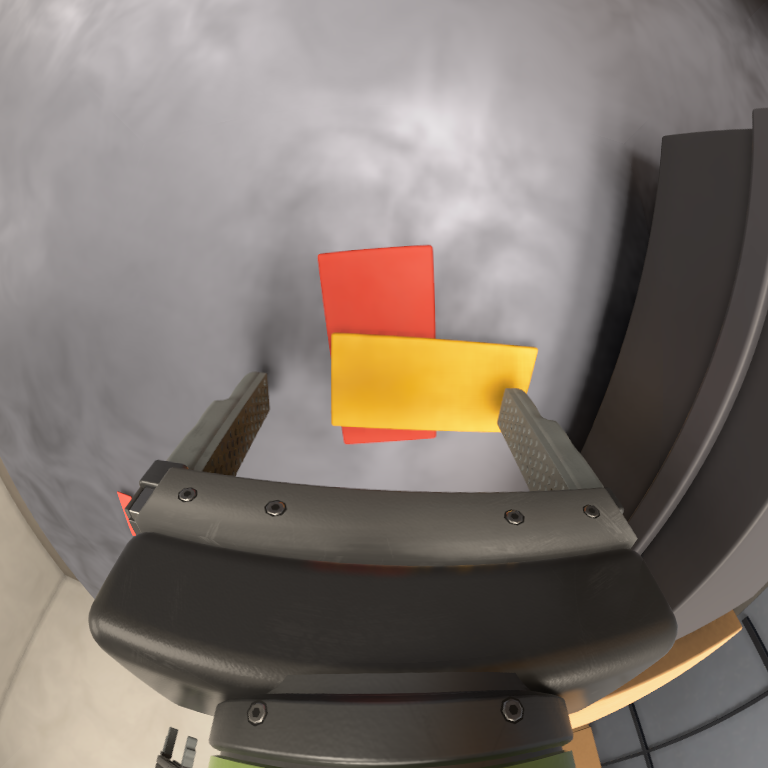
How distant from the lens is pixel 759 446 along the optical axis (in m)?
0.062

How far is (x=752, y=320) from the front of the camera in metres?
0.063

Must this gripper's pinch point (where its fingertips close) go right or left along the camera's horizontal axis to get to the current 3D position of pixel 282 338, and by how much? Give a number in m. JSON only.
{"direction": "left", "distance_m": 0.049}

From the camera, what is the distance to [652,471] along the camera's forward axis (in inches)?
4.37

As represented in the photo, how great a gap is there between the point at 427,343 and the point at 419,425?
0.146 feet

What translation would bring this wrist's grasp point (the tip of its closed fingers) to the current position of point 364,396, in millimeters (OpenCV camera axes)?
(-11, -1, 8)

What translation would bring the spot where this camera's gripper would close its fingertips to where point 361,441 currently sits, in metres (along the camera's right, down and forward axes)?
(-0.013, 0.024, 0.024)

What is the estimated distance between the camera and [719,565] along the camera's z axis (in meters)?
0.067

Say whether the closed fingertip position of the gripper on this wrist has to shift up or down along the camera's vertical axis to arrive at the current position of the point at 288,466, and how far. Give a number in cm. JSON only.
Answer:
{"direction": "down", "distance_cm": 4.1}

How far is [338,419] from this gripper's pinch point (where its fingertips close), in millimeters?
30

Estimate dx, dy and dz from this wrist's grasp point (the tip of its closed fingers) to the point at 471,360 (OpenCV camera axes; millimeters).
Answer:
(40, -18, 1)

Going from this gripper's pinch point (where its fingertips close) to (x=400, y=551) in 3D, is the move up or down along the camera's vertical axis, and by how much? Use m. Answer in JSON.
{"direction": "down", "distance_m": 0.024}

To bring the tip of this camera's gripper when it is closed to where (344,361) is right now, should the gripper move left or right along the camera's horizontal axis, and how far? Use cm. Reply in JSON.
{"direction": "left", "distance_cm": 1.9}

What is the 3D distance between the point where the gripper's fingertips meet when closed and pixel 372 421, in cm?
2.0

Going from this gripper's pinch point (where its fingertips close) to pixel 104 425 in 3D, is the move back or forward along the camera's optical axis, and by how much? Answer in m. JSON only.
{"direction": "forward", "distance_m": 0.023}

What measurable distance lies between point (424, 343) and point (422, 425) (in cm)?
4.5

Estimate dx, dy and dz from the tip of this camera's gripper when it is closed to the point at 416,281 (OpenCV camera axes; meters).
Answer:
(0.013, -0.052, -0.014)

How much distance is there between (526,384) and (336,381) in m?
0.095

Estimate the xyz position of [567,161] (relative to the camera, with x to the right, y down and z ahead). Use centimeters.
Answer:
(8.4, -10.2, 12.5)

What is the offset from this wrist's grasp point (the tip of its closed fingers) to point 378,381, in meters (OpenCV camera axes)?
(-0.004, -0.008, 0.005)
